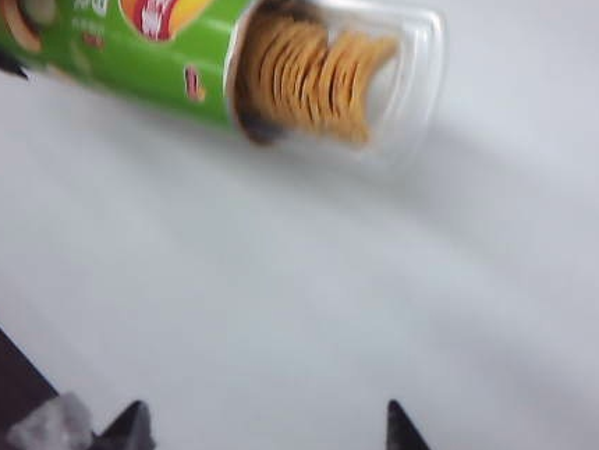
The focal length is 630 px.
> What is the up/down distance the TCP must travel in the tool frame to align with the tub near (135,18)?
up: 0.005 m
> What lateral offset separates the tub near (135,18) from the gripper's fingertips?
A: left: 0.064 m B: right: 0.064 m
A
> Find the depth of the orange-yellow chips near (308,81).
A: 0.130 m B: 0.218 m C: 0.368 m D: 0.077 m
B
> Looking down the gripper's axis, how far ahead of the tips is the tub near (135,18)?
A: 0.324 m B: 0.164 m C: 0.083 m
B
